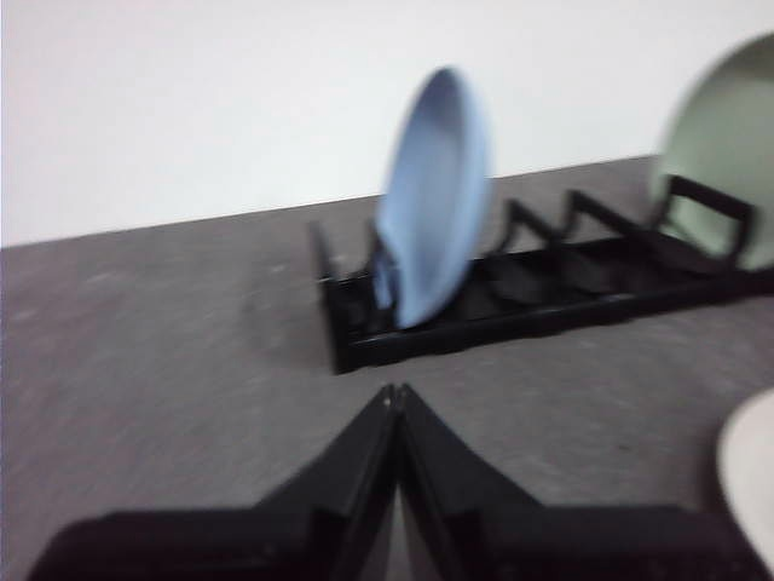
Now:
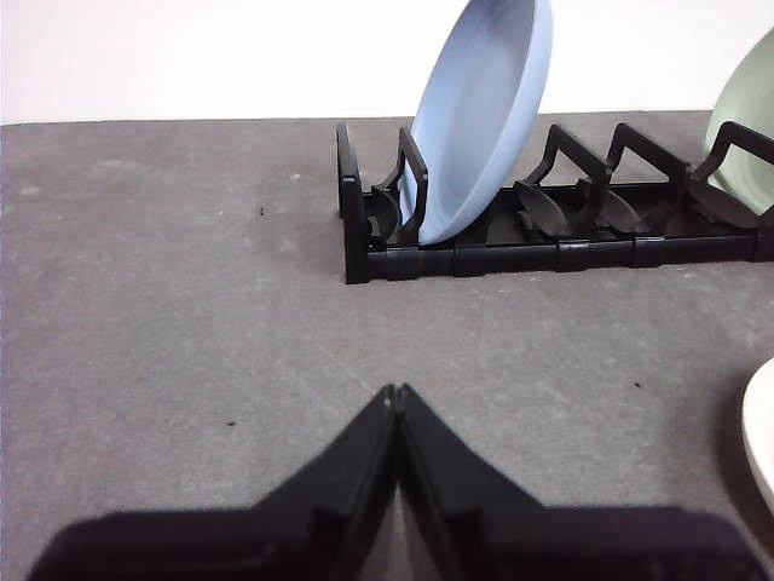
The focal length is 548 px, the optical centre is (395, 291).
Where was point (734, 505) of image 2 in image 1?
hidden
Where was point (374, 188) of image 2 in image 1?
[350, 276]
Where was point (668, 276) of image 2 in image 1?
[639, 331]
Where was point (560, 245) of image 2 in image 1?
[533, 312]
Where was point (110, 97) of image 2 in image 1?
[94, 211]
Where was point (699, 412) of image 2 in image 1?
[684, 468]
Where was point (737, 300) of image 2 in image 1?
[707, 347]
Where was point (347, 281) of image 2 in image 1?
[336, 371]
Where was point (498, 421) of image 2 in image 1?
hidden
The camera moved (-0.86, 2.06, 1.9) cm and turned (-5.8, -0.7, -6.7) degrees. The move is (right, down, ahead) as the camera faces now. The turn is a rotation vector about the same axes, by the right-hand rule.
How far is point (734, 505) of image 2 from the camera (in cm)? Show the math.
Same point in image 1: hidden, so can't triangulate
Depth by eye ≈ 24.4 cm
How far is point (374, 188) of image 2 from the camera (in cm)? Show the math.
Same point in image 1: (350, 276)
Lens distortion: small
Without the rotation = (350, 276) rotated by (5.8, 0.7, 6.7) degrees = (362, 215)
Parallax in y = 215 − 188 = 27 px
Pixels from centre = 215 − 291 = -76 px
Depth = (focal length × move down − pixels from centre × move ahead) ÷ parallax = (548 × 2.06 − (-76) × 1.9) ÷ 27 = (1128.88 − (-144.4)) ÷ 27 = 1273.28 ÷ 27 = 47.2 cm
